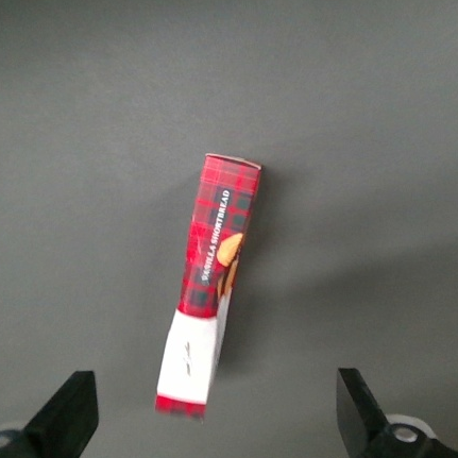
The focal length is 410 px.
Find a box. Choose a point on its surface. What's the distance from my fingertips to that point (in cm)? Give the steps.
Where the fingertips would meet: pixel (213, 372), depth ≈ 16.3 cm
Box: pixel (216, 272), depth ≈ 30.7 cm
Ahead = object depth - fingertip depth = 30.7 - 16.3 = 14.4 cm
Right of the fingertips ≈ -0.9 cm
Down from the fingertips ≈ -2.9 cm
Straight-line distance = √(ahead² + right² + down²) = √(14.4² + (-0.9)² + (-2.9)²) = 14.7 cm
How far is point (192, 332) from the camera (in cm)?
31.6
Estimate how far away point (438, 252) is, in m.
0.399
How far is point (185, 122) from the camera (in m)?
0.382
